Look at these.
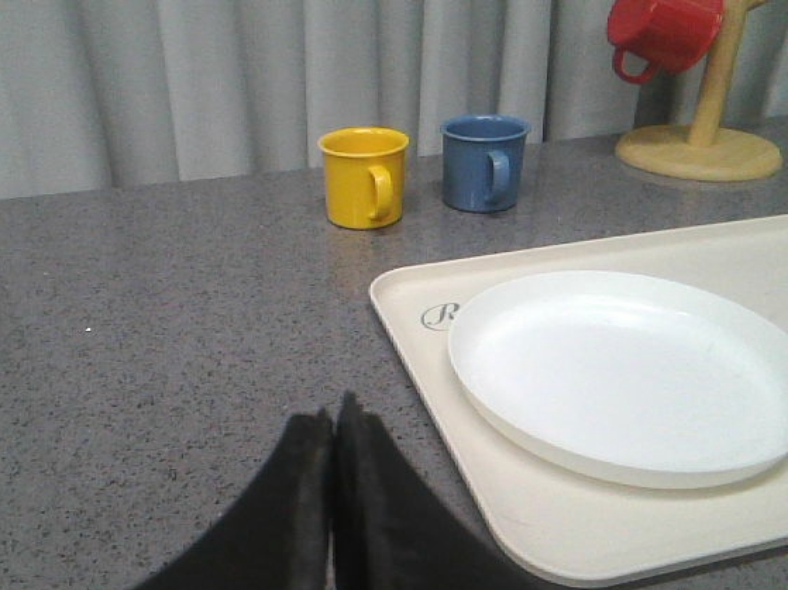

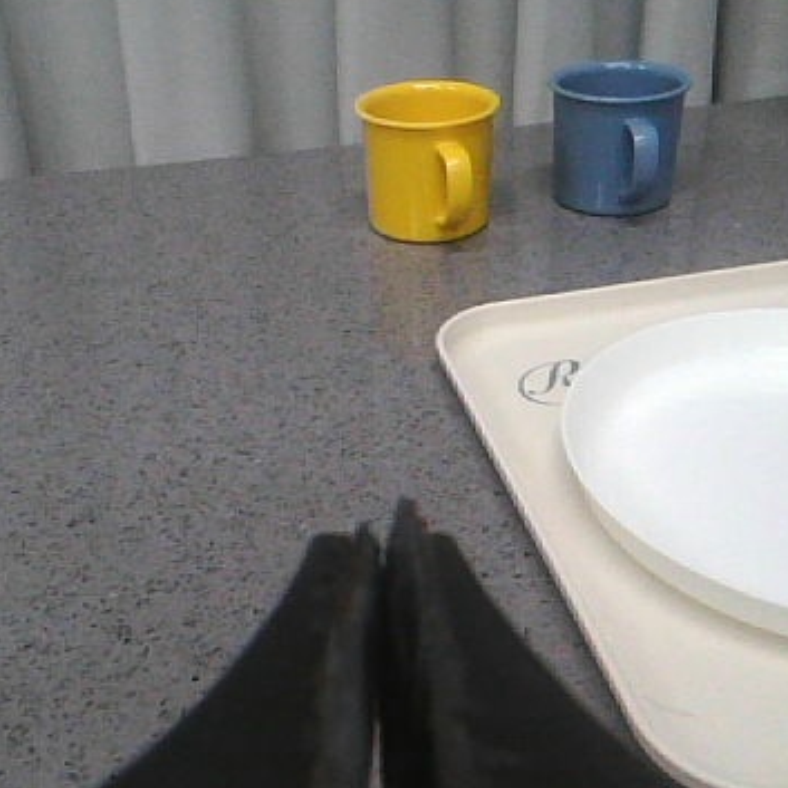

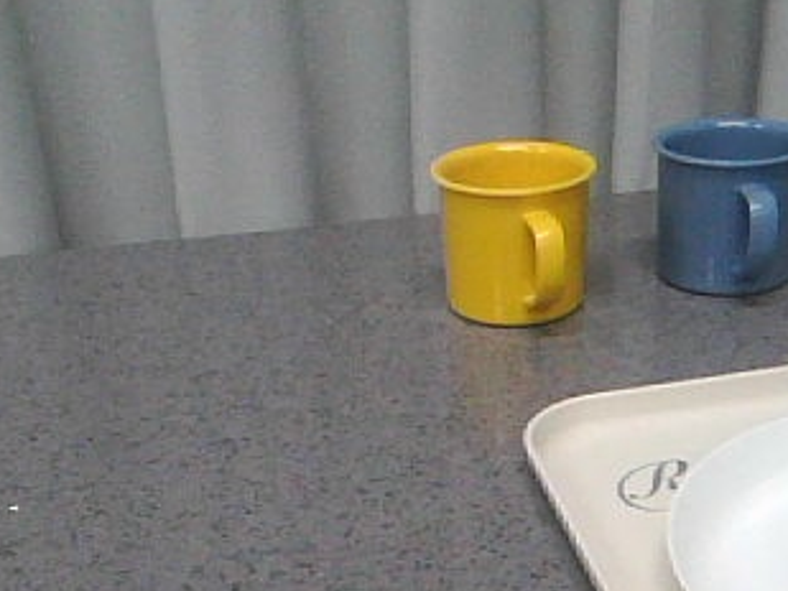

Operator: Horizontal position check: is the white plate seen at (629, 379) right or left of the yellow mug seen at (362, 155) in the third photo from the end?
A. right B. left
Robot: A. right
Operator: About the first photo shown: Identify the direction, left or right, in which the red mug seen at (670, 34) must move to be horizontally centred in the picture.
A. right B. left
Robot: B. left
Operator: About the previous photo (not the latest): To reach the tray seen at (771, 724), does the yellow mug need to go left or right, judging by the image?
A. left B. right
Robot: B. right
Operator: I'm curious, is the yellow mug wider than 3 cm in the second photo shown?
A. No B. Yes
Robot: B. Yes
